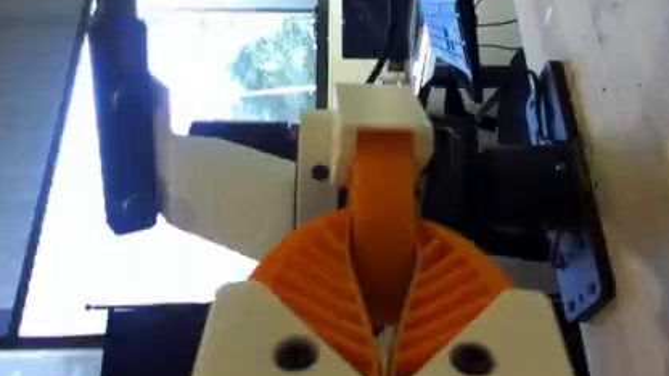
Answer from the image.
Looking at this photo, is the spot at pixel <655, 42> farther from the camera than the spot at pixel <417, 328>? yes
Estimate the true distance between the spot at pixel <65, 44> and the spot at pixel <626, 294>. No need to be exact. 1580 millimeters
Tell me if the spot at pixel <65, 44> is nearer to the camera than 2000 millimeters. yes
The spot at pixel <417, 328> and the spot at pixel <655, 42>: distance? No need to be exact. 252 millimeters
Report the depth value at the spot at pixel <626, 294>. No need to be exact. 348 millimeters
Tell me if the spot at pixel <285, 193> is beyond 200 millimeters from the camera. yes
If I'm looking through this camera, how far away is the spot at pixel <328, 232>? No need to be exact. 169 millimeters
